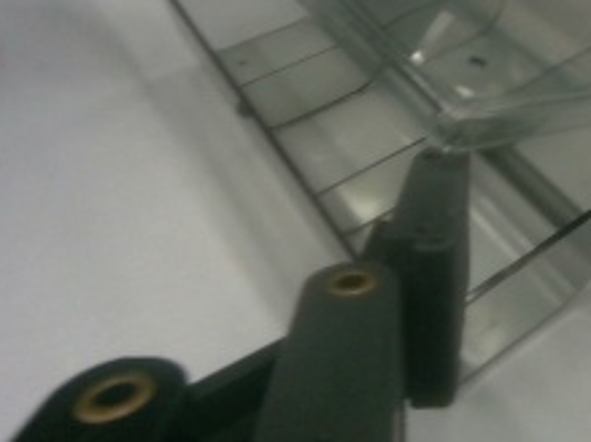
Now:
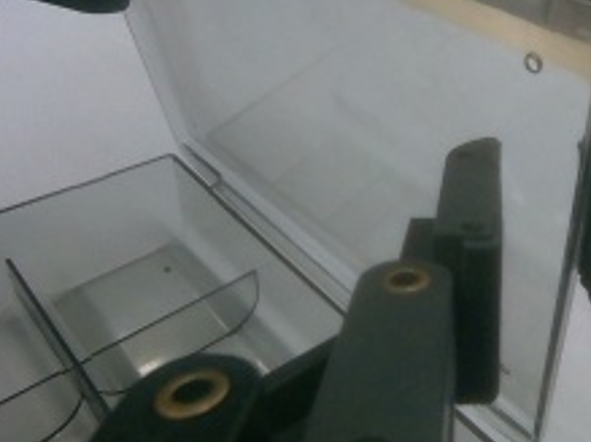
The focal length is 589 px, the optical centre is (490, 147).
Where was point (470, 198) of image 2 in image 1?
on the gripper
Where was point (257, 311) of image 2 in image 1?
[502, 17]
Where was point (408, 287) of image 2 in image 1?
on the gripper
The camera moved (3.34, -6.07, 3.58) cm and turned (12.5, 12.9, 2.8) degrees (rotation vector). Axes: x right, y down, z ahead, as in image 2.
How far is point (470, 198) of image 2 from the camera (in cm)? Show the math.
In image 1: it moves with the camera, so can't triangulate
Estimated depth: about 8.5 cm
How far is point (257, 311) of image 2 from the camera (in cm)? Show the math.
In image 1: (502, 17)
Lens distortion: small
With the camera's turn undone = (502, 17) rotated by (-12.5, -12.9, -2.8) degrees = (365, 150)
Disparity in y = 150 - 311 = -161 px
Pixels from centre = 150 - 147 = 3 px
Depth = (focal length * move down - pixels from centre * move ahead) / disparity = (589 * (-6.07) - 3 * 3.58) / (-161) = (-3575.23 - 10.74) / (-161) = -3585.97 / (-161) = 22.3 cm
